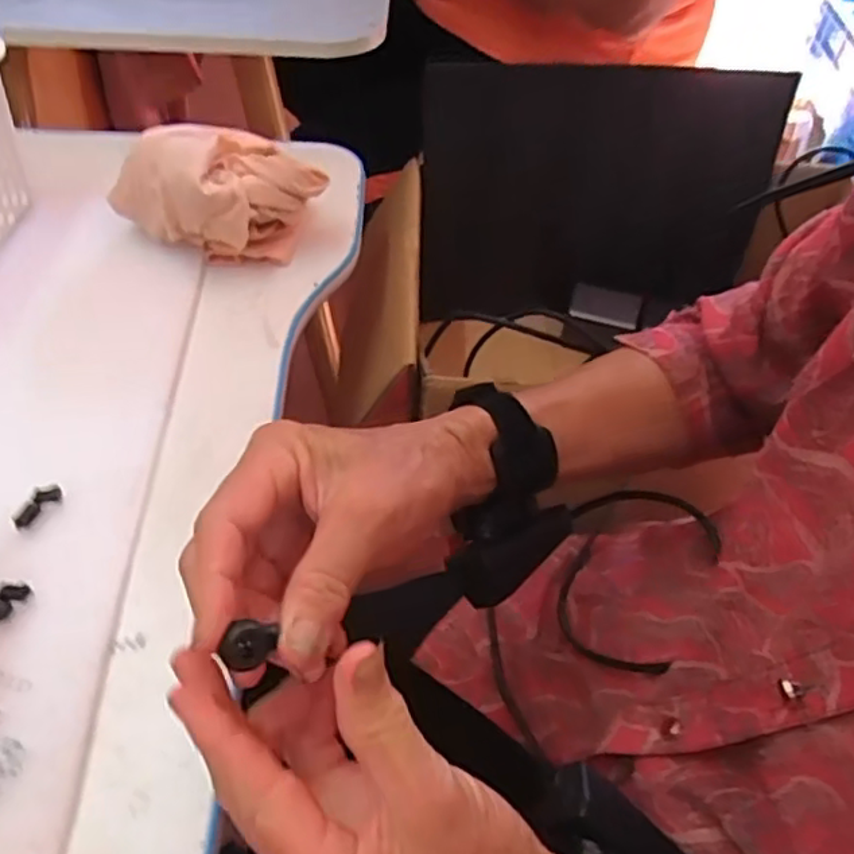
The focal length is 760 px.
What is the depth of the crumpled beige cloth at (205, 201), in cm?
53.6
